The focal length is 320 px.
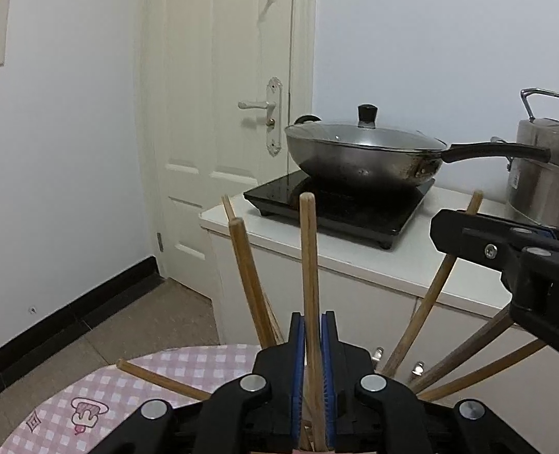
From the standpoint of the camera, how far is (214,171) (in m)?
1.242

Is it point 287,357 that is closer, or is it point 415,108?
point 287,357

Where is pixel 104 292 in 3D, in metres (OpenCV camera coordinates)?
(-0.951, 0.336, 1.510)

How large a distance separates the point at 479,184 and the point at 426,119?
0.724 feet

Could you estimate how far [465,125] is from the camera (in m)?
0.670

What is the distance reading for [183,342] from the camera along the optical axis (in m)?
1.304

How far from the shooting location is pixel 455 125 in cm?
68.6

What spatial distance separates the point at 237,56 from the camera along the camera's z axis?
98.7 cm

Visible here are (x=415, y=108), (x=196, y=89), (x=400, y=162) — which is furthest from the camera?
(x=196, y=89)

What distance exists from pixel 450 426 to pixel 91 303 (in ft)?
5.814

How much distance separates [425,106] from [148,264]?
5.249 ft

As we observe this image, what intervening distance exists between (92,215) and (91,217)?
1.1 cm

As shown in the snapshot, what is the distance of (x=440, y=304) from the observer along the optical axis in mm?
370

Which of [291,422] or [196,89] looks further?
[196,89]

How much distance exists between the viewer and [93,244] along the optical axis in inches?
56.06

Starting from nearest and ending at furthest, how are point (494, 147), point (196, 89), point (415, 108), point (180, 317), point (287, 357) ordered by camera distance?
point (287, 357) → point (494, 147) → point (415, 108) → point (196, 89) → point (180, 317)

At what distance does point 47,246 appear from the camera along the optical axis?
3.938 feet

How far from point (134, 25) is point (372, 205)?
4.865ft

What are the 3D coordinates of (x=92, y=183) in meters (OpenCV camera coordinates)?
(-0.908, -0.218, 1.345)

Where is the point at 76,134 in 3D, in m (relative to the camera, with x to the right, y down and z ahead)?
(-0.940, -0.426, 1.203)

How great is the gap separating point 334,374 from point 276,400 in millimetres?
18

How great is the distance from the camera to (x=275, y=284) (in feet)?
1.711

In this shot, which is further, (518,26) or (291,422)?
(518,26)
